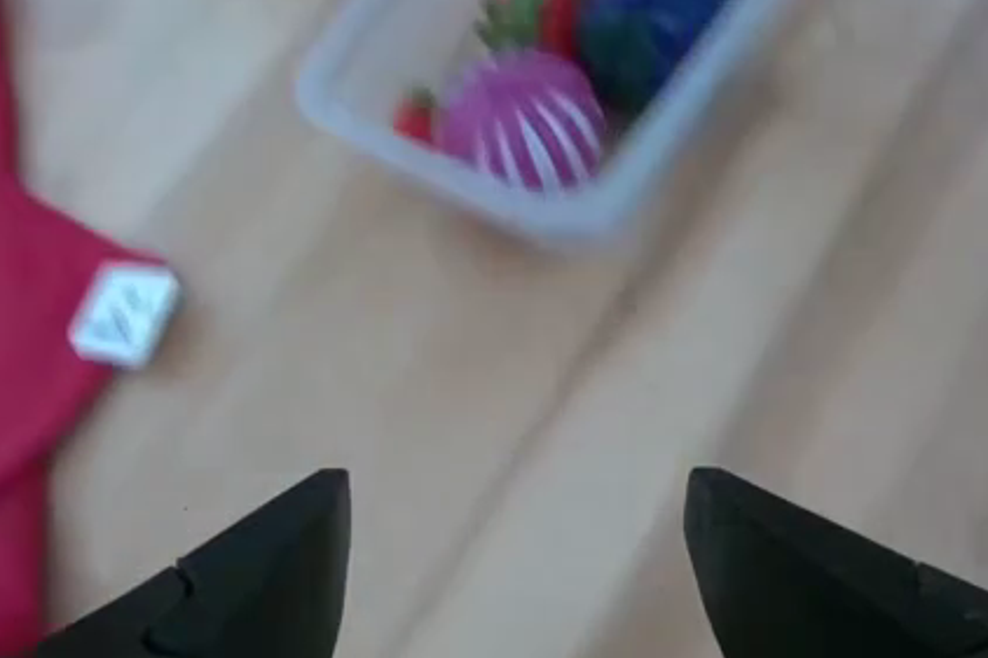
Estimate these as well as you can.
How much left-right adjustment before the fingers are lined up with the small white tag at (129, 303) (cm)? left: 12.8 centimeters
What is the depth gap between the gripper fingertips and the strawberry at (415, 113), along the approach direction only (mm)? 189 millimeters
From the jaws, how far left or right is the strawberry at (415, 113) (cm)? left: 2.5 centimeters
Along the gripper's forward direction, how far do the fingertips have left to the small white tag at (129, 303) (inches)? 6.6 inches
